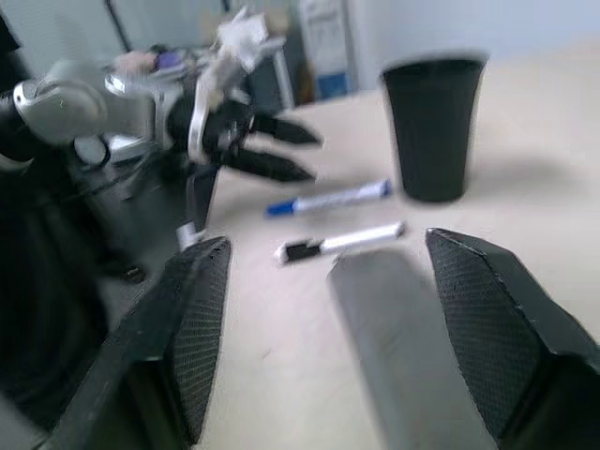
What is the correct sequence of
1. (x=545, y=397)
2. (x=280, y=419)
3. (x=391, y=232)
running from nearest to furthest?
(x=545, y=397) < (x=280, y=419) < (x=391, y=232)

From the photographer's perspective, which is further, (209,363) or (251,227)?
(251,227)

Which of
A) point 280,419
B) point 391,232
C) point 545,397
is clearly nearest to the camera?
point 545,397

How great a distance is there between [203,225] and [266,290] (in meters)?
0.149

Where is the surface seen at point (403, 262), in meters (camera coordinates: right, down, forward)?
(0.079, 0.028, 0.271)

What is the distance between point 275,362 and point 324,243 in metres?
0.125

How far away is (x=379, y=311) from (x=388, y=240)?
90 millimetres

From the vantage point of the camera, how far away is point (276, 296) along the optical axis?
28.9 cm

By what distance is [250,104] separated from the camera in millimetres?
353

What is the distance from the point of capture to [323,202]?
0.383 metres

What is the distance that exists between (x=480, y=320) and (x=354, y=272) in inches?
8.18

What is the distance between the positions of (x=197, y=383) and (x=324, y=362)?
0.561 feet

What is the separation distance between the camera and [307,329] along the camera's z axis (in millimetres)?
253

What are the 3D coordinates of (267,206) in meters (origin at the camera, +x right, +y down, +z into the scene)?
(-0.031, -0.021, 0.420)

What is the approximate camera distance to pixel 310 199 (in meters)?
0.390

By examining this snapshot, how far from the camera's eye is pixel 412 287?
0.814ft

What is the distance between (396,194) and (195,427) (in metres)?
0.339

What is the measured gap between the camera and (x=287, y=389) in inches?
8.53

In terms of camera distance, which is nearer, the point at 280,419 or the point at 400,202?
the point at 280,419

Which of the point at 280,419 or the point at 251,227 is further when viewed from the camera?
the point at 251,227

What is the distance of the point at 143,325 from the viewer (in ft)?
0.204

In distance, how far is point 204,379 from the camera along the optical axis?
72 millimetres

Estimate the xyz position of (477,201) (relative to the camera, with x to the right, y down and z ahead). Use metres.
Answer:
(0.165, -0.022, 0.333)
